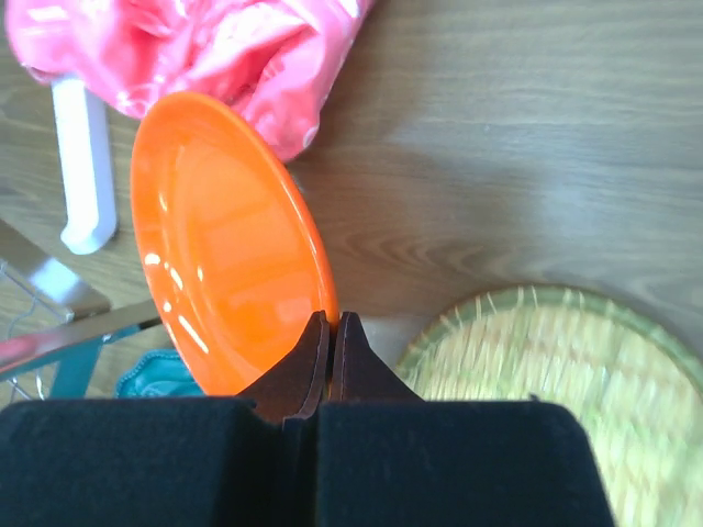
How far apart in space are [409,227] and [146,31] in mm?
191

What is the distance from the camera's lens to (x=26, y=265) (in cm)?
27.7

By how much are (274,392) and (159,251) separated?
6.87 inches

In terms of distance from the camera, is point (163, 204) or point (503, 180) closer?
point (163, 204)

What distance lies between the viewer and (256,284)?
195 mm

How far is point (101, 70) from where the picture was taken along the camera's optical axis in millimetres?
241

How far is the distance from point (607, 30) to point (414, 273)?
0.159 metres

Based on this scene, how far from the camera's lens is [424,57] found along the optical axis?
0.788 feet

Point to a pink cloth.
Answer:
[209, 44]

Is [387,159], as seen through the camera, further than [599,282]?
Yes

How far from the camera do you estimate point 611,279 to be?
0.225m

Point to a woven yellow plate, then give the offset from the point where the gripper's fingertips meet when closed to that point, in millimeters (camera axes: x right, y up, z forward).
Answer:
[549,373], offset (112, -39, 84)

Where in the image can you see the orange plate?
(220, 242)

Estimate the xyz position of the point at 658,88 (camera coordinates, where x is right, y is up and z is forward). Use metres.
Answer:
(0.148, 0.086, 0.207)

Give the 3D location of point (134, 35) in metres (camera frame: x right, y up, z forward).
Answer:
(-0.126, 0.132, 0.244)

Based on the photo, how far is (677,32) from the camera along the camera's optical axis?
20.2 centimetres

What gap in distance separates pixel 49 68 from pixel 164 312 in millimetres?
191

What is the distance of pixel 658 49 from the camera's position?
205 mm

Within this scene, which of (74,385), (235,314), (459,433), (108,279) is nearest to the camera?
(459,433)

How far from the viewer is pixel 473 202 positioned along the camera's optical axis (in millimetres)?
244
